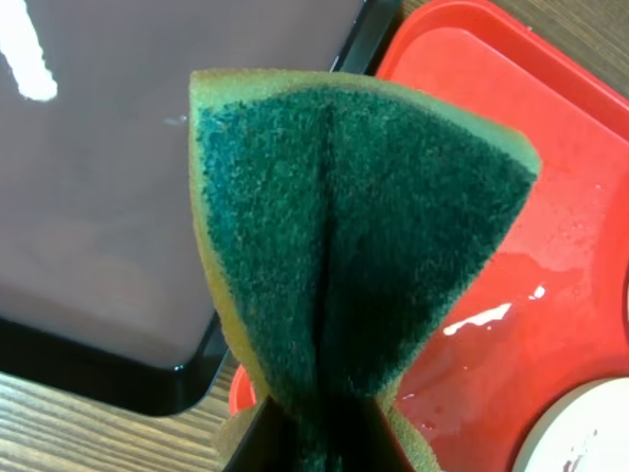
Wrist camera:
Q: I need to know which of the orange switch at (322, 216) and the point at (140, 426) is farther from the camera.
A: not in the image
